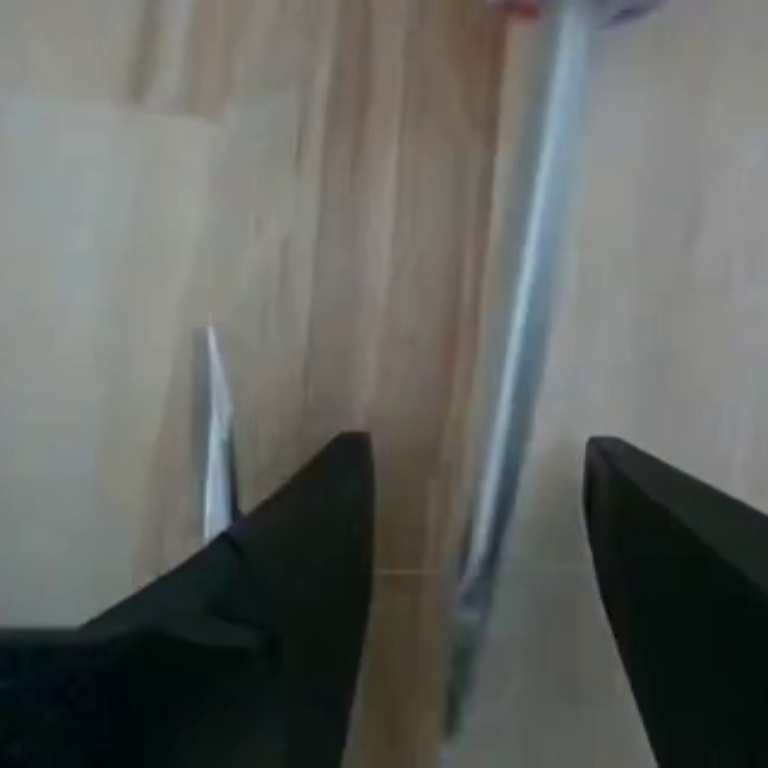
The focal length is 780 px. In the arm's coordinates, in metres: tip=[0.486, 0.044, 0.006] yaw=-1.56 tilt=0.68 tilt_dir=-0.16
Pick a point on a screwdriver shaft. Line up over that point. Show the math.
Screwdriver shaft: at (519, 361)
Where the gripper would land: (476, 481)
Offset right in the picture ≈ 0.007 m
Offset up in the picture ≈ 0.018 m
Picture right, in the arm's axes = (cos(yaw), sin(yaw)) = (cos(-1.56), sin(-1.56)) = (0.011, -1.000)
Picture up, in the arm's axes = (-sin(yaw), cos(yaw)) = (1.000, 0.011)
Move = offset right × picture right + offset up × picture up = 0.007 × (0.011, -1.000) + 0.018 × (1.000, 0.011) = (0.018, -0.007) m
Goal = tip + move = (0.486, 0.044) + (0.018, -0.007) = (0.504, 0.037) m
Length of the move = √(0.018² + (-0.007)²) = 0.019 m
Lined up before the move (within 0.02 m)? 0.019 < 0.02, so yes
